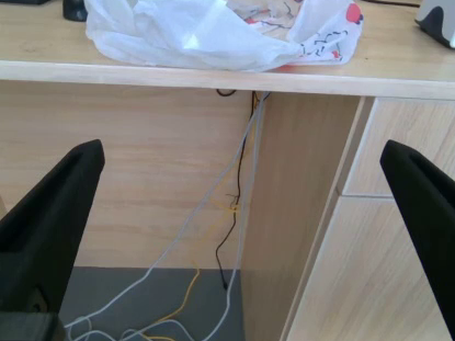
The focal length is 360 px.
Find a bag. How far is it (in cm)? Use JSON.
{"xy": [161, 23], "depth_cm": 23.9}
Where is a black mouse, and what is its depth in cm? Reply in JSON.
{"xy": [74, 4], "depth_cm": 42.7}
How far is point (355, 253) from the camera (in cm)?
48.9
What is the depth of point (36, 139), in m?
0.919
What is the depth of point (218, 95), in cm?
84.0
